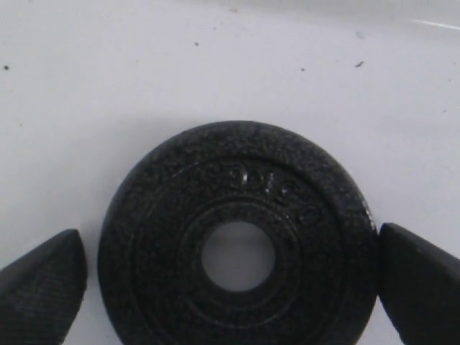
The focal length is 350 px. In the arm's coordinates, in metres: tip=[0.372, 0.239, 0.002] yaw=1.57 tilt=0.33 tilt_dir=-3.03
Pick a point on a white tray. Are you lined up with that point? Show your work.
White tray: pixel (215, 65)
Going straight down, the gripper lands at: (233, 256)
Gap right in the image ≈ -0.008 m
Gap up in the image ≈ 0.066 m
Image right, in the arm's axes = (cos(yaw), sin(yaw)) = (cos(1.57), sin(1.57)) = (0.001, 1.000)
Image up, in the arm's axes = (-sin(yaw), cos(yaw)) = (-1.000, 0.001)
Move = gap right × image right + gap up × image up = -0.008 × (0.001, 1.000) + 0.066 × (-1.000, 0.001) = (-0.066, -0.008) m
New position = tip + move = (0.372, 0.239) + (-0.066, -0.008) = (0.306, 0.231) m
Distance to move = √((-0.066)² + (-0.008)²) = 0.066 m
Lined up (within 0.02 m)? 0.066 ≥ 0.02, so no
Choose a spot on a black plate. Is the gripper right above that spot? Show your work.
Black plate: pixel (238, 244)
Going straight down, the gripper lands at: (233, 256)
Gap right in the image ≈ 0.001 m
Gap up in the image ≈ 0.005 m
Image right, in the arm's axes = (cos(yaw), sin(yaw)) = (cos(1.57), sin(1.57)) = (0.001, 1.000)
Image up, in the arm's axes = (-sin(yaw), cos(yaw)) = (-1.000, 0.001)
Move = gap right × image right + gap up × image up = 0.001 × (0.001, 1.000) + 0.005 × (-1.000, 0.001) = (-0.005, 0.001) m
New position = tip + move = (0.372, 0.239) + (-0.005, 0.001) = (0.367, 0.240) m
Distance to move = √((-0.005)² + 0.001²) = 0.005 m
Lined up (within 0.02 m)? 0.005 < 0.02, so yes
